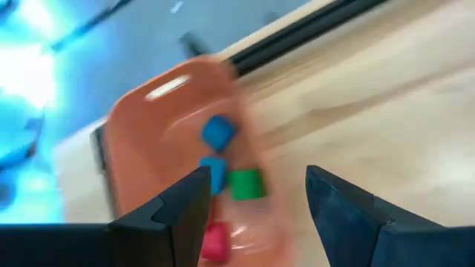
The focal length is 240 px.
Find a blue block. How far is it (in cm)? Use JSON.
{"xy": [220, 130], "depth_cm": 27.0}
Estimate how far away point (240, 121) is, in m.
0.279
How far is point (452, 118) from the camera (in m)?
0.214
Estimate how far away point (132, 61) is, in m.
1.505
